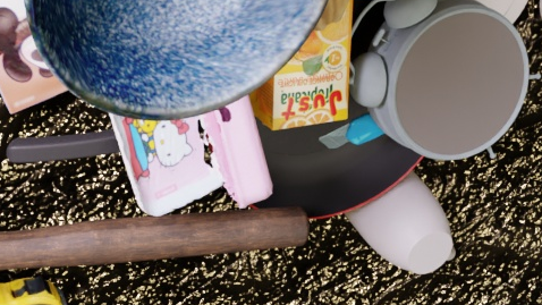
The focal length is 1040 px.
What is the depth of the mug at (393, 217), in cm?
89.8
